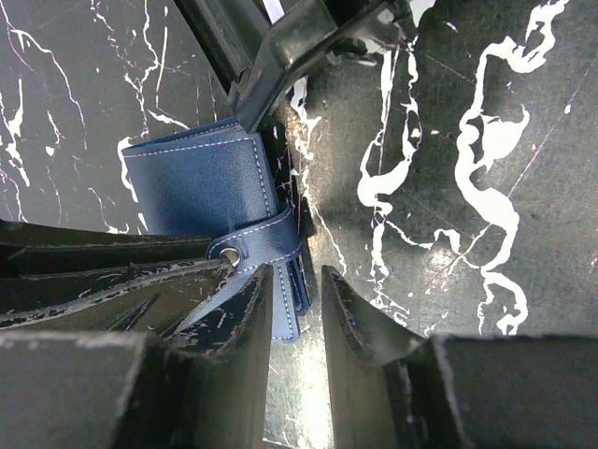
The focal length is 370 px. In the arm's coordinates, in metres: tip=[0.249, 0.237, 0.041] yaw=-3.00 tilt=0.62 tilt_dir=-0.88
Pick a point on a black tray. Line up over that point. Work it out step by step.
Black tray: pixel (280, 37)
Going straight down, the gripper lands at: (321, 247)
Gap right in the picture ≈ 0.016 m, ignoring height (the point only appears left of the landing spot because of the viewpoint)
Gap up in the picture ≈ 0.079 m
Picture right, in the arm's axes = (cos(yaw), sin(yaw)) = (cos(-3.00), sin(-3.00)) = (-0.990, -0.141)
Picture up, in the arm's axes = (-sin(yaw), cos(yaw)) = (0.141, -0.990)
Move = gap right × picture right + gap up × picture up = 0.016 × (-0.990, -0.141) + 0.079 × (0.141, -0.990) = (-0.005, -0.080) m
New position = tip + move = (0.249, 0.237) + (-0.005, -0.080) = (0.244, 0.157) m
Distance to move = √((-0.005)² + (-0.080)²) = 0.080 m
Lined up before moving (within 0.02 m)? 0.080 ≥ 0.02, so no
